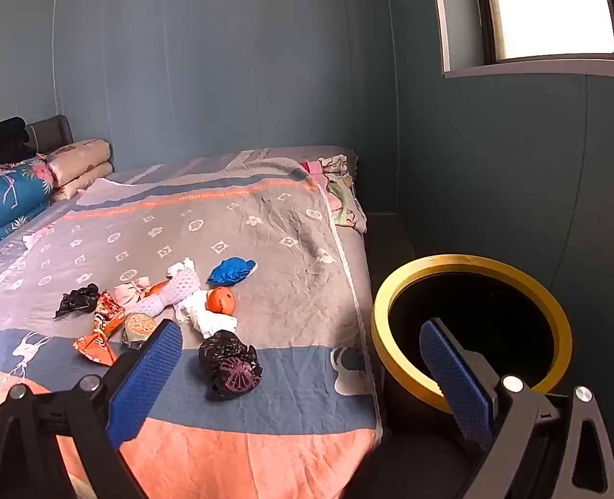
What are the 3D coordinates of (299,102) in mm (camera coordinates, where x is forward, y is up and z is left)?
(1634, 886, 41)

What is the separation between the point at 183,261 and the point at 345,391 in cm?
42.8

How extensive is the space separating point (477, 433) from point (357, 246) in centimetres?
61.6

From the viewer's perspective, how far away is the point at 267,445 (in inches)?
10.03

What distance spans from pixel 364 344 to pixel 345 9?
1.798 meters

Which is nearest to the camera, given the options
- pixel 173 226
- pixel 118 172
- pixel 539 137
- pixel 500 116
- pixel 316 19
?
pixel 539 137

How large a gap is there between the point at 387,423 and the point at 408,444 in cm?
4.7

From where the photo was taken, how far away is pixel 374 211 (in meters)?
1.927

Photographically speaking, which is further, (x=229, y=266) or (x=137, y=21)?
(x=137, y=21)

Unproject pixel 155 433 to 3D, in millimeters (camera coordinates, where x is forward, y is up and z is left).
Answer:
(258, -213, 172)

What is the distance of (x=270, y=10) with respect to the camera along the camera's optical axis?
1.343 metres

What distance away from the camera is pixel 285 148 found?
173.7 cm

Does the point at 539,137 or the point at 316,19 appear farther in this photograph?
the point at 316,19

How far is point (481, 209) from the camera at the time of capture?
687 mm

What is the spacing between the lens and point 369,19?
52.19 inches

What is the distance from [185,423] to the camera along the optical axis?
0.276m

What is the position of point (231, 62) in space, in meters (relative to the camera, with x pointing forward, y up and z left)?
(1.529, 1.155, 0.464)

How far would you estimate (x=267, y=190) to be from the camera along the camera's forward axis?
2.829 ft

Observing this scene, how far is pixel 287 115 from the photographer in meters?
1.683

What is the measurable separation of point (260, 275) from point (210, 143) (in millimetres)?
1560

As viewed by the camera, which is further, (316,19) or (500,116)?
(316,19)

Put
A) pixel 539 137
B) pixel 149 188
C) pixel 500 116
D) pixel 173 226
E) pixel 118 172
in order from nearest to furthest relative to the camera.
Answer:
pixel 539 137 < pixel 500 116 < pixel 173 226 < pixel 149 188 < pixel 118 172

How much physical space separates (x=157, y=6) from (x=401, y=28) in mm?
1621
